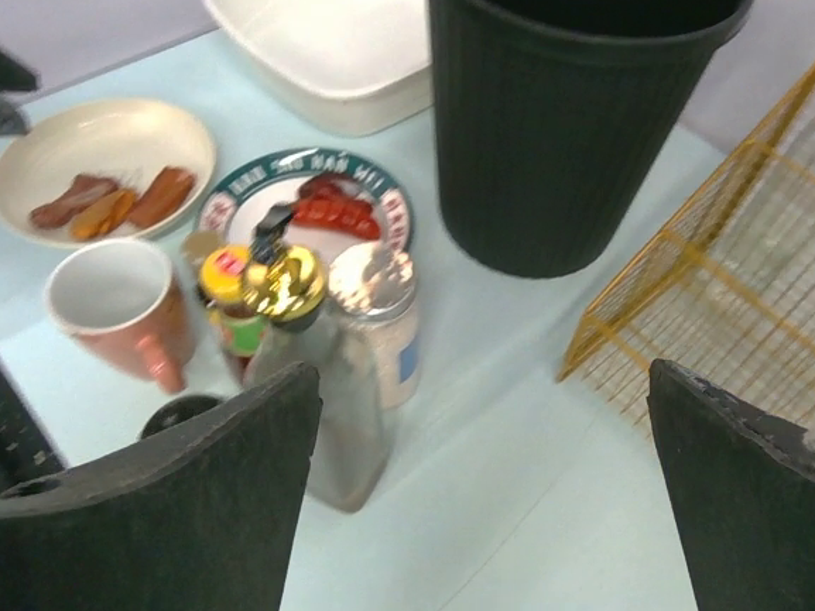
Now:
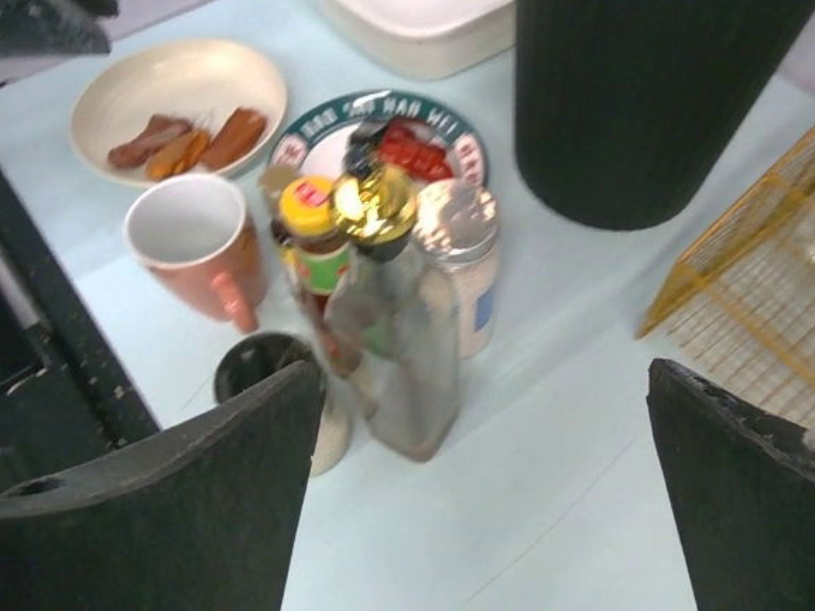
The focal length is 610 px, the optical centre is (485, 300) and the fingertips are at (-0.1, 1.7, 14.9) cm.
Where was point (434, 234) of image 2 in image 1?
[354, 295]
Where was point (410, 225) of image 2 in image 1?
[321, 299]
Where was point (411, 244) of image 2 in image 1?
[325, 313]
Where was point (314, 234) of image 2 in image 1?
[235, 302]
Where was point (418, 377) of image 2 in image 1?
[342, 432]
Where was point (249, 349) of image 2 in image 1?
[172, 414]
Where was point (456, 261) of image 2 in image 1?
[376, 320]
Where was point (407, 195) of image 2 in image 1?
[316, 272]
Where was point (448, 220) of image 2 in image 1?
[368, 281]
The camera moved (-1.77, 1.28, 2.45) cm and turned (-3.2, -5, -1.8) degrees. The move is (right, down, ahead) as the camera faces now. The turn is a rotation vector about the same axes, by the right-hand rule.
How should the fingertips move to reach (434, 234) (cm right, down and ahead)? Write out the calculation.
Match in image 1: (354, 295)
Lens distortion: small
With the camera's turn undone = (354, 295) rotated by (3.2, 5, 1.8) degrees = (409, 258)
Parallax in x = 409 - 434 = -25 px
Pixels from centre = 409 - 485 = -76 px
Depth = (focal length * move right - pixels from centre * move ahead) / parallax = (610 * (-1.77) - (-76) * 2.45) / (-25) = (-1079.7 - (-186.2)) / (-25) = -893.5 / (-25) = 35.7 cm
Right of the camera = (x - centre x) * depth / focal length = (434 - 485) * 35.7 / 610 = -3.0 cm
Down from the camera = (y - centre y) * depth / focal length = (234 - 300) * 35.7 / 610 = -3.9 cm
Offset = (right, down, depth) - fingertips = (-3.0, -3.9, 35.7) - (-0.1, 1.7, 14.9) = (-2.9, -5.6, 20.8) cm
Between the fingers? no
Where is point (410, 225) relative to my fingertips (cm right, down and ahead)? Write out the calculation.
Match in image 1: (321, 299)
Lens distortion: small
With the camera's turn undone = (321, 299) rotated by (3.2, 5, 1.8) degrees = (377, 261)
Parallax in y = 261 - 225 = 36 px
Pixels from centre = 261 - 300 = -39 px
Depth = (focal length * move down - pixels from centre * move ahead) / parallax = (610 * 1.28 - (-39) * 2.45) / 36 = (780.8 - (-95.55)) / 36 = 876.35 / 36 = 24.3 cm
Right of the camera = (x - centre x) * depth / focal length = (410 - 485) * 24.3 / 610 = -3.0 cm
Down from the camera = (y - centre y) * depth / focal length = (225 - 300) * 24.3 / 610 = -3.0 cm
Offset = (right, down, depth) - fingertips = (-3.0, -3.0, 24.3) - (-0.1, 1.7, 14.9) = (-2.9, -4.7, 9.4) cm
Between the fingers? no
